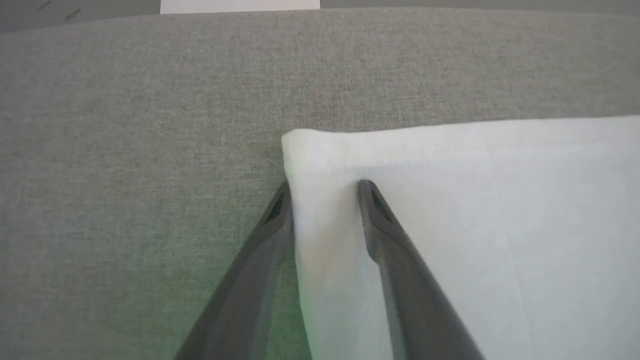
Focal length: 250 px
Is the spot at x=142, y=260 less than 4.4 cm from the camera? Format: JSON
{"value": false}

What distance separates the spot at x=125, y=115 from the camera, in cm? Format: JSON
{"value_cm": 11.2}

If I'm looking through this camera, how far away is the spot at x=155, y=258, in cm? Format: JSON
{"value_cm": 10.3}

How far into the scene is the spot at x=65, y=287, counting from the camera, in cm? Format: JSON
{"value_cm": 10.0}

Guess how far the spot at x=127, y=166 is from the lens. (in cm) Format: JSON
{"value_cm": 10.6}

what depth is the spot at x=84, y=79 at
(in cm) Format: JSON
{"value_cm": 11.5}

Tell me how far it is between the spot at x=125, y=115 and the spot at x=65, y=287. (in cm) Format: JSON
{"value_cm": 8.0}

